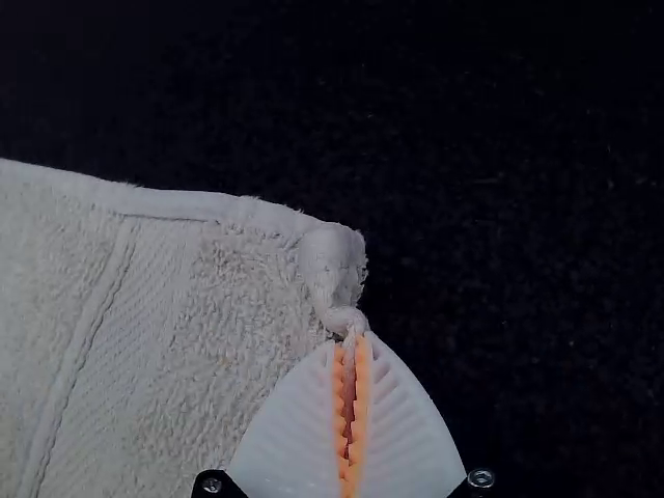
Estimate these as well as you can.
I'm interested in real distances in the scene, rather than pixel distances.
| distance between the point at (551, 288) and the point at (149, 204) | 10.3cm |
| the point at (551, 288) compared to the point at (136, 82), nearer | The point at (551, 288) |
| true distance the point at (64, 251) to the point at (453, 320) | 10.5cm |
| range the point at (136, 82) to the point at (404, 119) | 9.2cm |
| the point at (51, 263) distance to camera | 14.4cm |
| depth to the point at (453, 320) | 11.9cm |
| the point at (404, 119) z-depth | 14.4cm |
| the point at (64, 251) depth estimate | 14.4cm |
